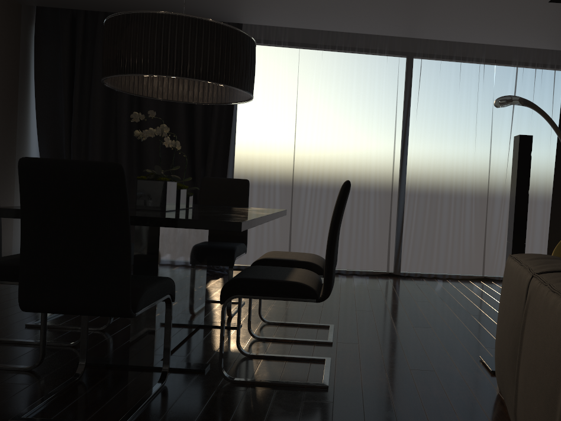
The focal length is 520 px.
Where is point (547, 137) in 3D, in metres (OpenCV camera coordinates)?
(2.99, -0.82, 5.54)

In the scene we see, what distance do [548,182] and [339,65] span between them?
2.72 m

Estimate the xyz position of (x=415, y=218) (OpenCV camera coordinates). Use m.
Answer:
(1.50, 0.09, 5.69)

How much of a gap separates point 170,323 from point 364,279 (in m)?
3.29

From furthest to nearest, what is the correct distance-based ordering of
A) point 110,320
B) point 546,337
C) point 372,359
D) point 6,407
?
point 110,320 > point 372,359 > point 6,407 > point 546,337

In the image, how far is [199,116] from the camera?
548cm

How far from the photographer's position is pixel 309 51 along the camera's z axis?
562 cm

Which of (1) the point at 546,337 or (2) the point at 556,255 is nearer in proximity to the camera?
(1) the point at 546,337

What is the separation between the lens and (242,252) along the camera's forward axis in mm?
3855

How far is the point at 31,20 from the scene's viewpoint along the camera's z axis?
17.9 feet

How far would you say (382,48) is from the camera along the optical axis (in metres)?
5.56

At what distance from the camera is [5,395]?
2.28 meters

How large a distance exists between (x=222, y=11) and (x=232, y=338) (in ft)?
10.2

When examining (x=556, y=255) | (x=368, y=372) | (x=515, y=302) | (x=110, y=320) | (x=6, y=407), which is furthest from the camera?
(x=556, y=255)

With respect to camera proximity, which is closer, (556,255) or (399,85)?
(556,255)

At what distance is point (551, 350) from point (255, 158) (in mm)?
4551

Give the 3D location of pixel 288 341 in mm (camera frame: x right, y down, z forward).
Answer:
(49, 777, 3117)

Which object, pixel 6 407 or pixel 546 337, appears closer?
pixel 546 337

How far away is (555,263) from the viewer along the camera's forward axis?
196 centimetres

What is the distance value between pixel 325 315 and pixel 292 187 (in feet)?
7.06

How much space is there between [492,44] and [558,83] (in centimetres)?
115

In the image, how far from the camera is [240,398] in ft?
7.45

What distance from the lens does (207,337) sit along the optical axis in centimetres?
318
